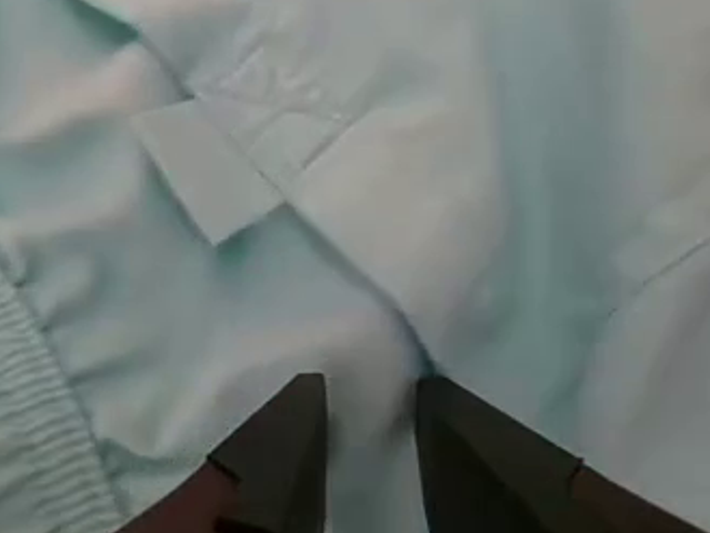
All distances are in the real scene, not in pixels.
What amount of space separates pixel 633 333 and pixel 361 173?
5.4cm

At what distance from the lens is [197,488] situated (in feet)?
0.22

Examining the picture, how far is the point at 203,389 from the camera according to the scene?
127 millimetres

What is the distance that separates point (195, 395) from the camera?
0.416ft

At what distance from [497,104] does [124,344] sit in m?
0.08

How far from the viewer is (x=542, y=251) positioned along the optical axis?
124mm

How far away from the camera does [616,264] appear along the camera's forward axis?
12.4cm

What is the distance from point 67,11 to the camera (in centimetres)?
14.5

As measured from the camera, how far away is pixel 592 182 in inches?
4.94

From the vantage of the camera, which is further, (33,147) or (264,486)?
(33,147)

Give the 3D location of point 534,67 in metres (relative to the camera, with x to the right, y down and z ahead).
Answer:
(0.031, -0.035, 0.128)

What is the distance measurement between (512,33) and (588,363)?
0.06 m

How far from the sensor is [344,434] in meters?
0.12

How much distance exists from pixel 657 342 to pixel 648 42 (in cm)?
5.2

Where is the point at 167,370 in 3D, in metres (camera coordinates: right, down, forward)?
(-0.036, 0.020, 0.130)

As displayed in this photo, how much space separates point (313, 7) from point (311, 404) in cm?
7.9

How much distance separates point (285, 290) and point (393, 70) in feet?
0.15

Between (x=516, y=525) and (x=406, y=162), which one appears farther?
(x=406, y=162)

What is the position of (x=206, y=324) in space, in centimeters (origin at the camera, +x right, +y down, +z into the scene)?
(-2.8, 1.1, 13.0)

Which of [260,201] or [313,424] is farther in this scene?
[260,201]

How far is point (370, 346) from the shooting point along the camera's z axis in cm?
12.1
